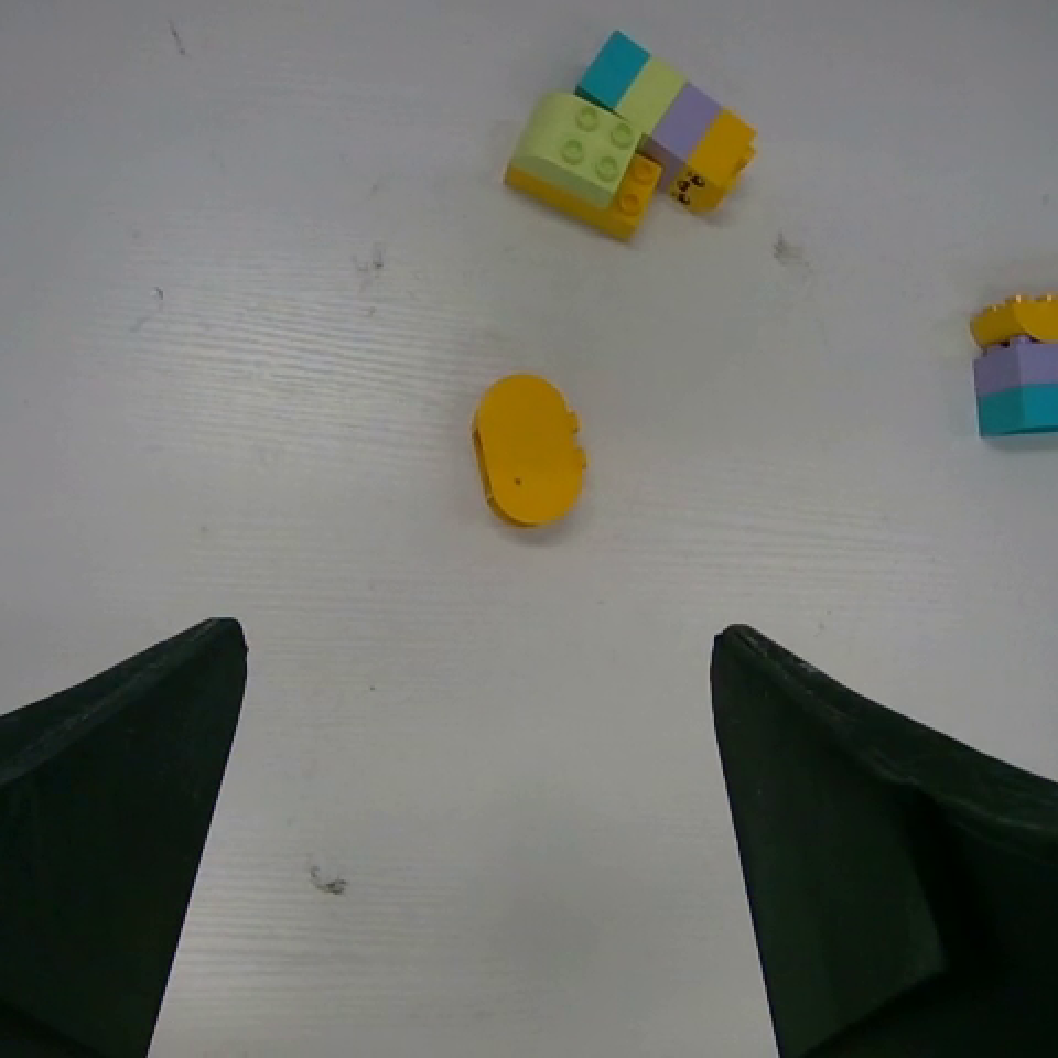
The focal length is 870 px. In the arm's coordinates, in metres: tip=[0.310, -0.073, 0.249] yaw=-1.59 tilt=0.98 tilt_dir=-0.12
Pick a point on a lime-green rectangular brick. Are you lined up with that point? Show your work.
Lime-green rectangular brick: pixel (660, 82)
Where the gripper would land, going straight down: (411, 625)
Offset right in the picture ≈ 0.103 m
Offset up in the picture ≈ 0.235 m
Picture right, in the arm's axes = (cos(yaw), sin(yaw)) = (cos(-1.59), sin(-1.59)) = (-0.019, -1.000)
Picture up, in the arm's axes = (-sin(yaw), cos(yaw)) = (1.000, -0.019)
Move = offset right × picture right + offset up × picture up = 0.103 × (-0.019, -1.000) + 0.235 × (1.000, -0.019) = (0.233, -0.107) m
Target = tip + move = (0.310, -0.073) + (0.233, -0.107) = (0.543, -0.180) m
Distance to move = √(0.233² + (-0.107)²) = 0.256 m
Lined up (within 0.02 m)? 0.256 ≥ 0.02, so no
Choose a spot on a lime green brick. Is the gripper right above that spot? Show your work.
Lime green brick: pixel (578, 144)
Where the gripper would land, going straight down: (411, 625)
Offset right in the picture ≈ 0.064 m
Offset up in the picture ≈ 0.199 m
Picture right, in the arm's axes = (cos(yaw), sin(yaw)) = (cos(-1.59), sin(-1.59)) = (-0.019, -1.000)
Picture up, in the arm's axes = (-sin(yaw), cos(yaw)) = (1.000, -0.019)
Move = offset right × picture right + offset up × picture up = 0.064 × (-0.019, -1.000) + 0.199 × (1.000, -0.019) = (0.198, -0.068) m
Target = tip + move = (0.310, -0.073) + (0.198, -0.068) = (0.508, -0.141) m
Distance to move = √(0.198² + (-0.068)²) = 0.209 m
Lined up (within 0.02 m)? 0.209 ≥ 0.02, so no
